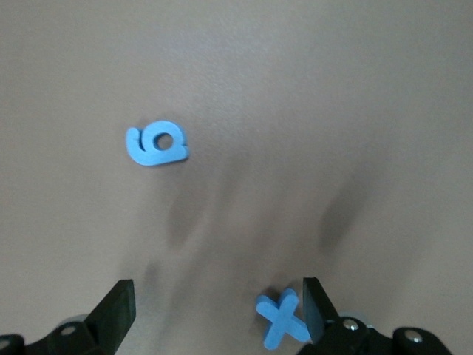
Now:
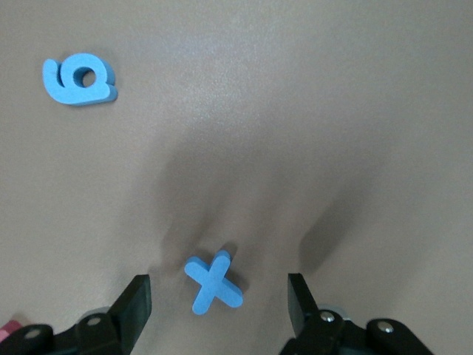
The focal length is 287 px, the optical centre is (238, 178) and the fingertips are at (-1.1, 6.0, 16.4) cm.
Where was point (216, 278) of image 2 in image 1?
[286, 316]
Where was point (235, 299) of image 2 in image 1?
[303, 334]
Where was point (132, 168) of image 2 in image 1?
[205, 217]
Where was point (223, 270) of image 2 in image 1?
[292, 308]
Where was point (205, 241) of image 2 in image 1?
[272, 281]
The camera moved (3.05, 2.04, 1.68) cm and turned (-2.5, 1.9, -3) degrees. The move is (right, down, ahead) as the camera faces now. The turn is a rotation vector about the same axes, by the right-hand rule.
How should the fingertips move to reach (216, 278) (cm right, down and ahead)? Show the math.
Match in image 1: (286, 316)
Lens distortion: small
With the camera's turn undone = (286, 316) rotated by (2.5, -1.9, 3) degrees = (269, 302)
Parallax in x = 269 - 216 = 53 px
Pixels from centre = 269 - 238 = 31 px
Depth = (focal length * move right - pixels from centre * move ahead) / parallax = (287 * 3.05 - 31 * 1.68) / 53 = (875.35 - 52.08) / 53 = 823.27 / 53 = 15.5 cm
Right of the camera = (x - centre x) * depth / focal length = (216 - 238) * 15.5 / 287 = -1.2 cm
Down from the camera = (y - centre y) * depth / focal length = (278 - 178) * 15.5 / 287 = 5.4 cm
Offset = (right, down, depth) - fingertips = (-1.2, 5.4, 15.5) - (-1.1, 6.0, 16.4) = (-0.1, -0.6, -0.9) cm
Between the fingers? yes
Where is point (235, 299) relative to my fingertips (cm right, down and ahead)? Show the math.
Match in image 1: (303, 334)
Lens distortion: small
With the camera's turn undone = (303, 334) rotated by (2.5, -1.9, 3) degrees = (284, 320)
Parallax in x = 284 - 235 = 49 px
Pixels from centre = 284 - 238 = 46 px
Depth = (focal length * move right - pixels from centre * move ahead) / parallax = (287 * 3.05 - 46 * 1.68) / 49 = (875.35 - 77.28) / 49 = 798.07 / 49 = 16.3 cm
Right of the camera = (x - centre x) * depth / focal length = (235 - 238) * 16.3 / 287 = -0.2 cm
Down from the camera = (y - centre y) * depth / focal length = (299 - 178) * 16.3 / 287 = 6.9 cm
Offset = (right, down, depth) - fingertips = (-0.2, 6.9, 16.3) - (-1.1, 6.0, 16.4) = (0.9, 0.9, -0.1) cm
Between the fingers? yes
